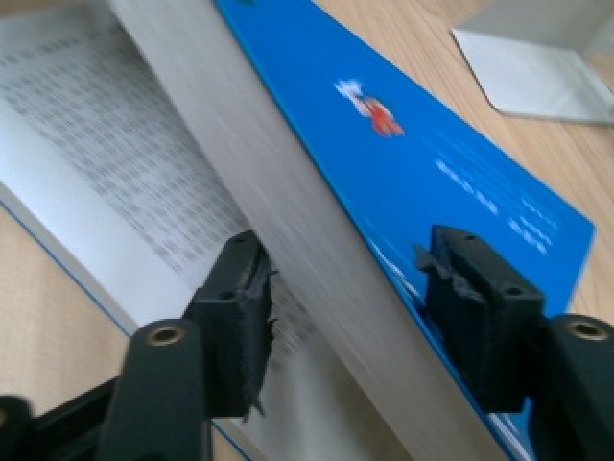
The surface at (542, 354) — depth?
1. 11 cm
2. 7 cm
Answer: 2. 7 cm
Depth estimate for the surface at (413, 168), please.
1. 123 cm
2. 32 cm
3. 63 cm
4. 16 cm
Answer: 4. 16 cm
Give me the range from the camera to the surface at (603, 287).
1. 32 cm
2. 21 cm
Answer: 2. 21 cm
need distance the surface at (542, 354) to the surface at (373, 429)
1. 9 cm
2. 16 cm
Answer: 1. 9 cm
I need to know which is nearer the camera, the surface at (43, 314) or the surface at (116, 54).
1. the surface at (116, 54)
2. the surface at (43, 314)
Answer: 2. the surface at (43, 314)
